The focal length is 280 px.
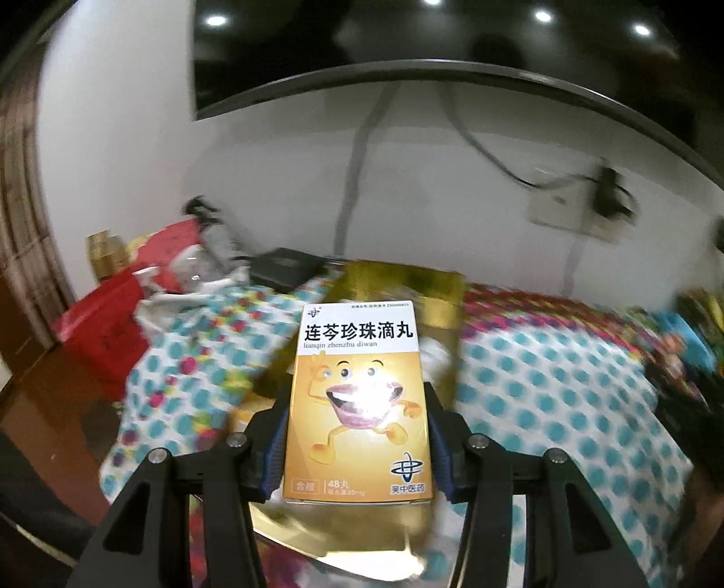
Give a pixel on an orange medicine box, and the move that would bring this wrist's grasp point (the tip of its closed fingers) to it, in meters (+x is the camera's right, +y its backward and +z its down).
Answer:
[358,407], offset (0.001, 0.031, 0.001)

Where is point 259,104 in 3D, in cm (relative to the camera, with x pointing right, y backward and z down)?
(-16.8, -35.6, -35.7)

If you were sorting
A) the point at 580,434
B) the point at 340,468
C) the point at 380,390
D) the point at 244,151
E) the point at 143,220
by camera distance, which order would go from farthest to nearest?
the point at 143,220, the point at 244,151, the point at 580,434, the point at 380,390, the point at 340,468

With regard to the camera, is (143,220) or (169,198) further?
(143,220)

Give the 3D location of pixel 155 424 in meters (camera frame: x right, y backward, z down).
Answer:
(-0.212, -0.218, 0.117)

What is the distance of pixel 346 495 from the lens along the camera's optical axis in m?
0.076

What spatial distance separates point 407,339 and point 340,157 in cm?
36.7

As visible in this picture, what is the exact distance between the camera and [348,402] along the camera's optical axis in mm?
101

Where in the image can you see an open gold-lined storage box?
(407, 289)

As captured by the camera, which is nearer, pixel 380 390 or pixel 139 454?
pixel 380 390

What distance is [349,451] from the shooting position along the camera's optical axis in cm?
8.8

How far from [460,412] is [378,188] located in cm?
33.2

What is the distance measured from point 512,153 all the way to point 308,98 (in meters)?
0.316

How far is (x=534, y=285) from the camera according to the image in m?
0.390

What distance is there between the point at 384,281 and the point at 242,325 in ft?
0.669

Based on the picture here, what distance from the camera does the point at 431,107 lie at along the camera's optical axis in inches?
11.77

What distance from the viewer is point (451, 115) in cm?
29.6

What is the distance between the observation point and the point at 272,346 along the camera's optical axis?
0.321 metres

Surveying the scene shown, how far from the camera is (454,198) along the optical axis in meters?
0.366

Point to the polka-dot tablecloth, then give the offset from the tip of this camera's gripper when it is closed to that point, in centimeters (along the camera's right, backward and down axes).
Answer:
[543, 384], offset (20.0, -11.1, 4.3)
